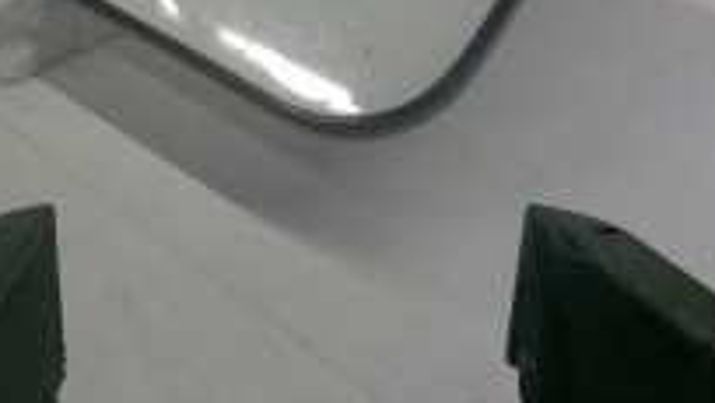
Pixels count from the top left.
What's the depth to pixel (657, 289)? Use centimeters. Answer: about 8.3cm
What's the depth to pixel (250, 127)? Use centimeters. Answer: about 21.5cm
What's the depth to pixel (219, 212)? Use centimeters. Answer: about 18.9cm
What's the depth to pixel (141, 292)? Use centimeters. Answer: about 16.7cm
